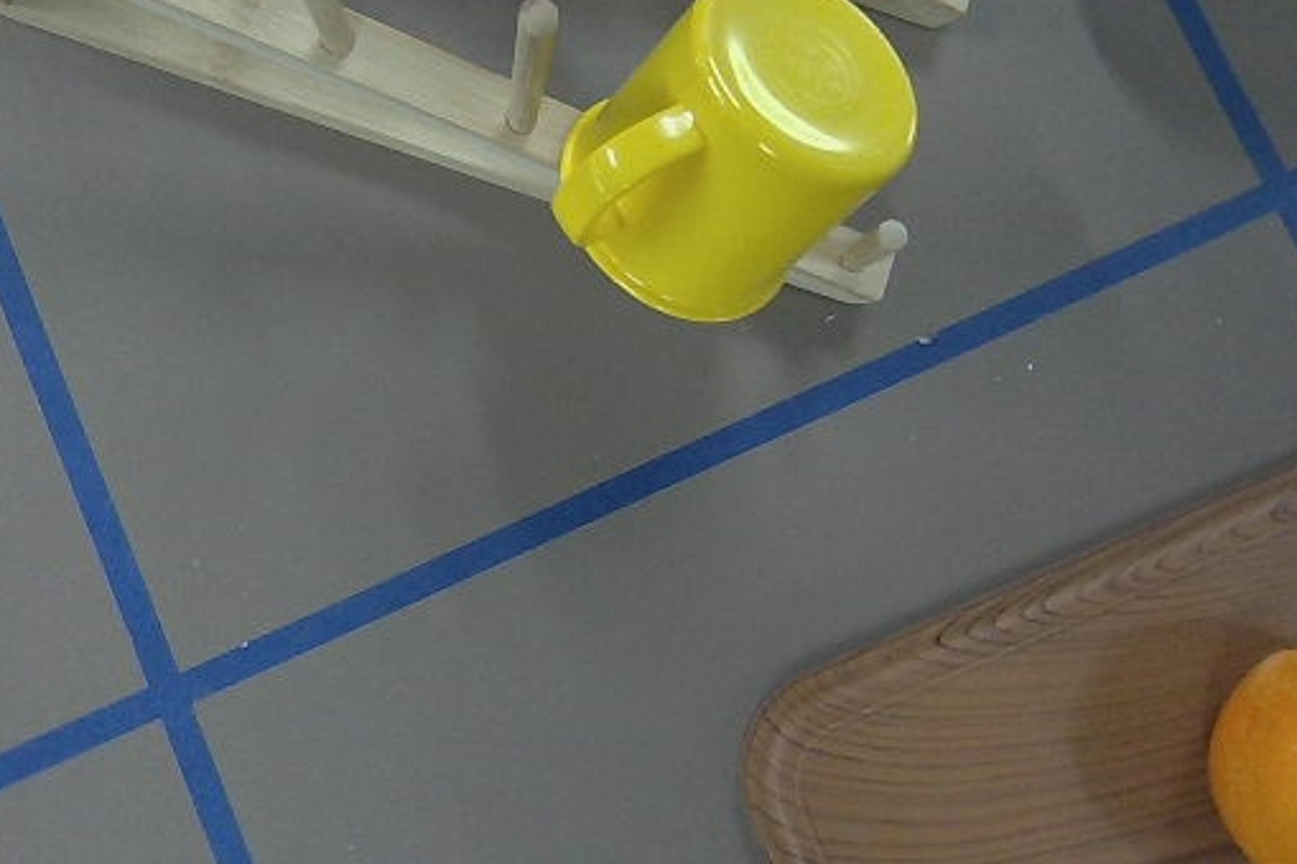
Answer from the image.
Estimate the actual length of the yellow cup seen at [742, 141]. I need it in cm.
It's about 9.5 cm long.

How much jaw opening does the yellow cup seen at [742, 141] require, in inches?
About 2.6 in, judging by the image.

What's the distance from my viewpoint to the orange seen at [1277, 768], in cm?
I'd estimate 31.8 cm.

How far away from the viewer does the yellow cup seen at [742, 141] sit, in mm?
The camera is 278 mm from the yellow cup seen at [742, 141].

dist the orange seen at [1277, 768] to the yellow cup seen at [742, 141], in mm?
228 mm

